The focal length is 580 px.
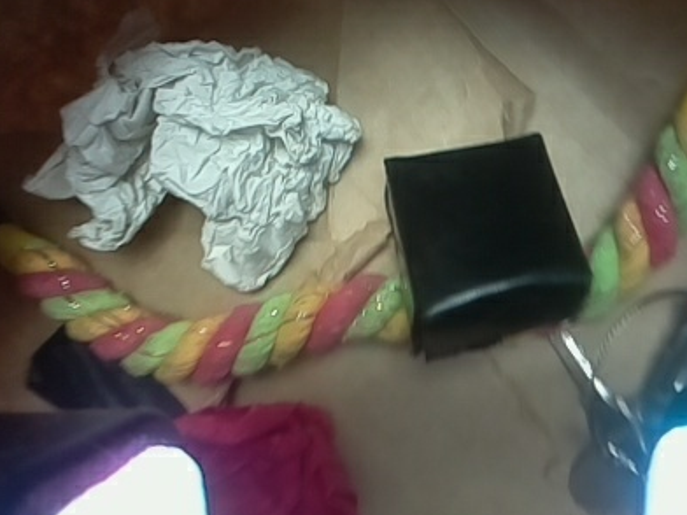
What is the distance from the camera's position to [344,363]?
16.7 cm

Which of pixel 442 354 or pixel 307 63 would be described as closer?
pixel 442 354

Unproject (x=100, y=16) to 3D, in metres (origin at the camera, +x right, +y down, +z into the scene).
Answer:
(-0.067, -0.066, 0.159)

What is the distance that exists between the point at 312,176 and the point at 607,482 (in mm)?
115

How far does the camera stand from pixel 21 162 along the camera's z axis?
15.8cm

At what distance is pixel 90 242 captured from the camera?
15.2 centimetres

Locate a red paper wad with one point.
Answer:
(276, 505)

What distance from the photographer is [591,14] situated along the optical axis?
146 millimetres

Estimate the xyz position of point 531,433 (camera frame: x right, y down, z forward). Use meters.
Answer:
(0.051, 0.049, 0.156)

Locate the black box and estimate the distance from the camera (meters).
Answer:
(482, 242), 0.129 meters

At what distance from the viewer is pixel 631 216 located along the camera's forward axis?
141 mm

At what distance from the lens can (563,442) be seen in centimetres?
15.4

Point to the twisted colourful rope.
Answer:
(251, 330)

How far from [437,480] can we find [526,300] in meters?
0.065

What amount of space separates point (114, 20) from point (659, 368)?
0.178 m

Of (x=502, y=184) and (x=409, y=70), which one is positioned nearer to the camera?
(x=502, y=184)

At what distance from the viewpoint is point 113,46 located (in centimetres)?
14.5

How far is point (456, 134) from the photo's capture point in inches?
6.36

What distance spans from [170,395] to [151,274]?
0.035 m
